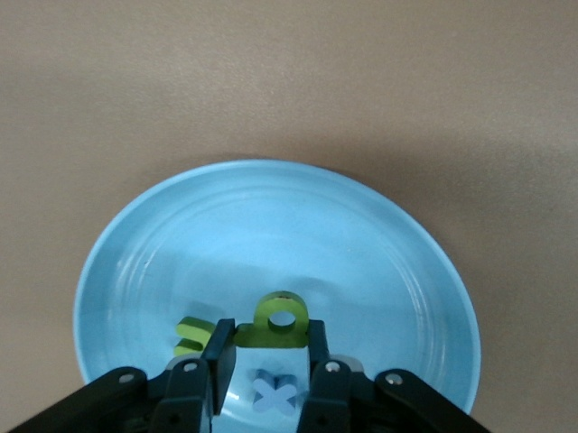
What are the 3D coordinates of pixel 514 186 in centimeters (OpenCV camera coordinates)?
(10.5, -1.6, 16.3)

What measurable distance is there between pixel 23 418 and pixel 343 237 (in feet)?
0.82

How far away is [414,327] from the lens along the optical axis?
0.18m

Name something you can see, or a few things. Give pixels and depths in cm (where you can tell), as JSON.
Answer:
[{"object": "green lowercase letter", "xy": [281, 321]}, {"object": "blue plate", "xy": [361, 244], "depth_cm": 17.2}]

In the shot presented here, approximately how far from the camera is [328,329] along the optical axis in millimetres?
188

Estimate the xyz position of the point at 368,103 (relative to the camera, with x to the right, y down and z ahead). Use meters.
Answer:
(0.036, -0.054, 0.162)

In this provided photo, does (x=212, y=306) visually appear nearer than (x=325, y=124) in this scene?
No

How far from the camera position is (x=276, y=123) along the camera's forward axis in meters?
0.17

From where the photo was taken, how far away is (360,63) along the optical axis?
0.518 feet

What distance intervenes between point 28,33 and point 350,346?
22.8 cm

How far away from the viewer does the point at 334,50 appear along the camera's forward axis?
15.8 cm

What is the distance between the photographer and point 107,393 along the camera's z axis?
10.1 centimetres

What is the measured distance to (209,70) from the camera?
0.17 m

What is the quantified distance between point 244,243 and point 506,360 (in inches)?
6.01

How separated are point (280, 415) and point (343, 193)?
0.14 metres

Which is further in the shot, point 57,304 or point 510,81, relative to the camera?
point 57,304

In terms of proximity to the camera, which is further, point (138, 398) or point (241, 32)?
point (241, 32)

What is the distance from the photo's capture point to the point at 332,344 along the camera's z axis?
190mm
